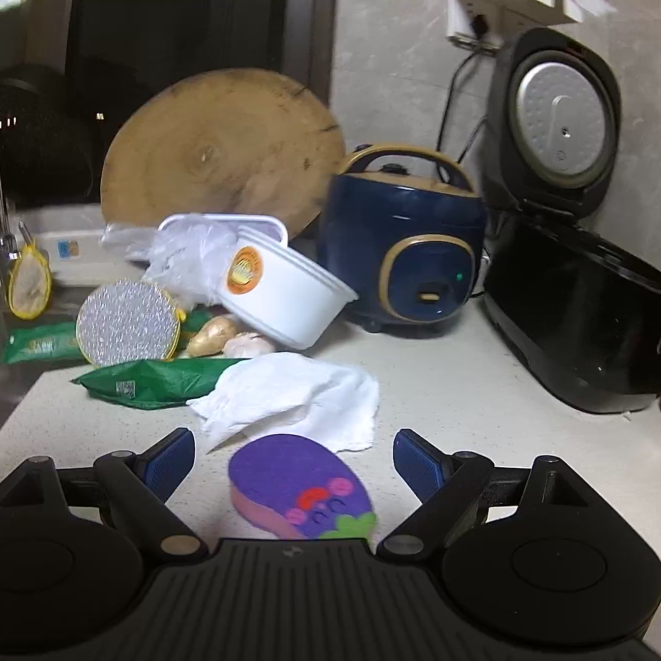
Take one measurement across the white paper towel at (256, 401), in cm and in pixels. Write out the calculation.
True size ≈ 16.5 cm
Endpoints: (186, 402), (378, 401)
Apparent size = √((378 − 186)² + (402 − 401)²) = 192 px
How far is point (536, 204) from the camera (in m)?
0.486
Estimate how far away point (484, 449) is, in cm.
30.1
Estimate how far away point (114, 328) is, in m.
0.356
